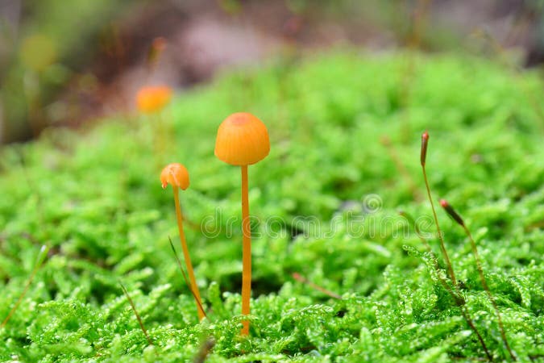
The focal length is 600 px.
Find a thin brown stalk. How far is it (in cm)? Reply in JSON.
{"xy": [480, 272], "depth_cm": 9.4}
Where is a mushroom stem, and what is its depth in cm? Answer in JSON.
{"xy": [246, 249], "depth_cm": 10.0}
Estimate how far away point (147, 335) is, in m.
0.100
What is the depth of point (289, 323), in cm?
10.6
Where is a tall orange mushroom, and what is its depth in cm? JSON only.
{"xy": [242, 154], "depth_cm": 9.2}
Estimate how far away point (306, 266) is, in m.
0.127
